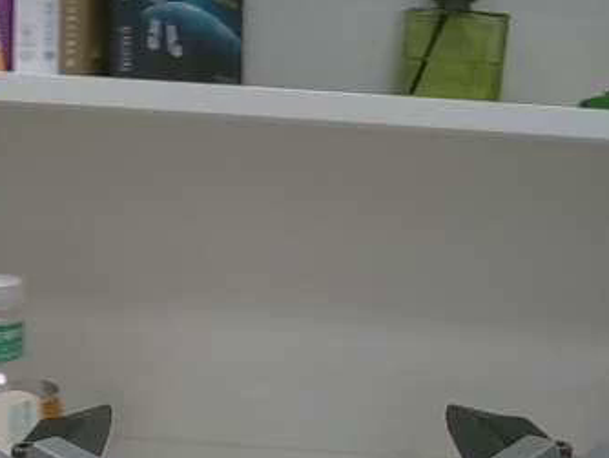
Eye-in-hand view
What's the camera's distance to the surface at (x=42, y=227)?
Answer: 66.2 cm
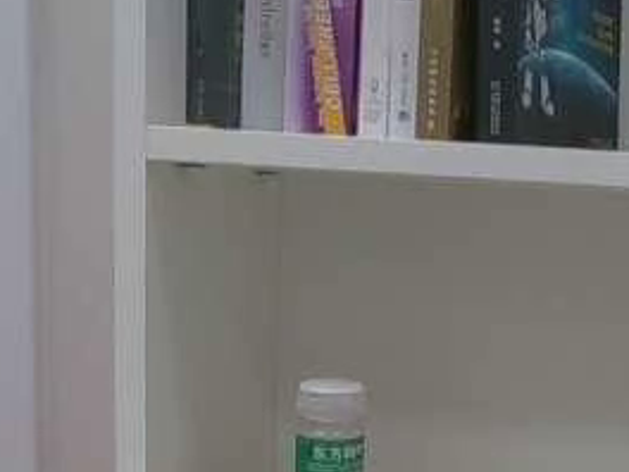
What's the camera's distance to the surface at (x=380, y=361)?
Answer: 72.7 cm
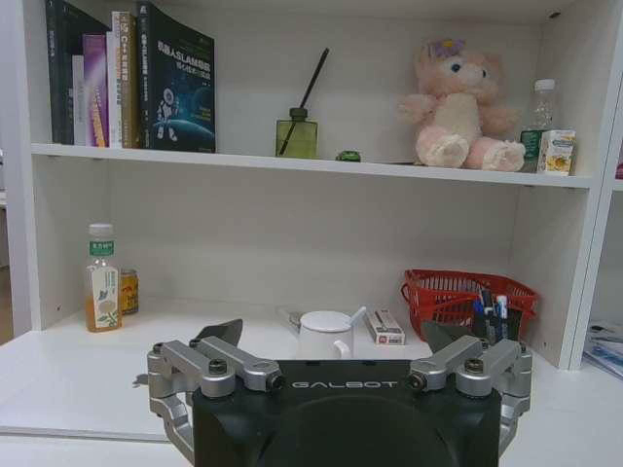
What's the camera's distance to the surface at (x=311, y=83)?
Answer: 79.7 cm
